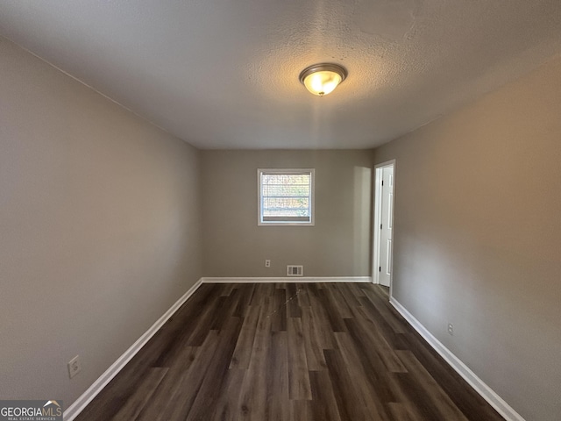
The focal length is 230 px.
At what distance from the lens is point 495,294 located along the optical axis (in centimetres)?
174

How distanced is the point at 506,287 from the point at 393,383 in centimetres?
116

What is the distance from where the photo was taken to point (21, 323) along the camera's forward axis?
1.29m

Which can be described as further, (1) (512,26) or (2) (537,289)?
(2) (537,289)

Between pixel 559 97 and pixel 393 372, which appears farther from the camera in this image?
pixel 393 372

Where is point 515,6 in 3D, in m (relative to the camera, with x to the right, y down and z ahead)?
(1.00, -0.86, 0.97)

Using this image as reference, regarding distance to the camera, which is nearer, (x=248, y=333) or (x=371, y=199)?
(x=248, y=333)

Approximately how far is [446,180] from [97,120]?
314 centimetres

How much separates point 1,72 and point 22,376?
167cm

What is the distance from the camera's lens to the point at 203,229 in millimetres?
4164

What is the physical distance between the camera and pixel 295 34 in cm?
115

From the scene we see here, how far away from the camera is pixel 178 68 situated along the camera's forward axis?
145 centimetres

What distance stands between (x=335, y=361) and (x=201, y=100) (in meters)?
2.67

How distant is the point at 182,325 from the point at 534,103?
374 centimetres

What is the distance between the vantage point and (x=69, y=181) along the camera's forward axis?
1560 mm

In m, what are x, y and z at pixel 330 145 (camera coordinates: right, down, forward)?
(0.82, -1.07, 3.73)

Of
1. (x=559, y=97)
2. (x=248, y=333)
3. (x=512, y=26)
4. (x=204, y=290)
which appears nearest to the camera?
(x=512, y=26)

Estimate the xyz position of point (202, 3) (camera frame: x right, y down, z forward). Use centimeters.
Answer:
(-32, -86, 96)

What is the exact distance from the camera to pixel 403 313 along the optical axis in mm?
3031

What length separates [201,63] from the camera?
139 centimetres

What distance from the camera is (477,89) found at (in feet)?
5.62

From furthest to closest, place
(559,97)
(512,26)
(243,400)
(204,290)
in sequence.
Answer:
(204,290), (243,400), (559,97), (512,26)

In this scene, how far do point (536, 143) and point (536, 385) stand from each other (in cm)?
154
